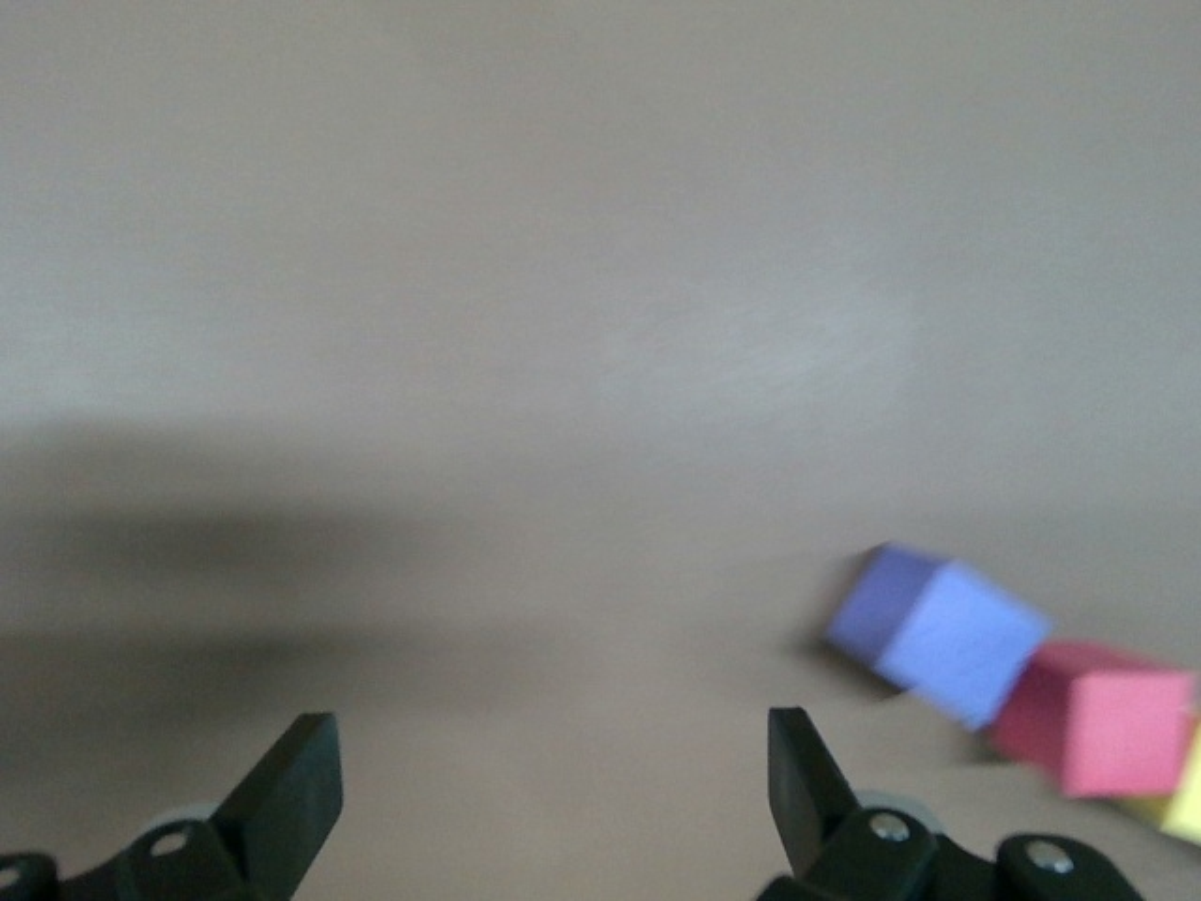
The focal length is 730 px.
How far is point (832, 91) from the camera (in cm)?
38.5
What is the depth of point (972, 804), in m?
0.411
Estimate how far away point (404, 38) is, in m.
0.358
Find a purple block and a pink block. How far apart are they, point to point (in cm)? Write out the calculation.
Purple block: at (944, 633), depth ≈ 33.7 cm
Pink block: at (1094, 714), depth ≈ 35.3 cm
Offset in the image plane ≈ 9.3 cm
Depth offset = 35.3 - 33.7 = 1.6 cm
Straight-line distance = √(offset in the image plane² + depth offset²) = √(9.3² + 1.6²) = 9.4 cm
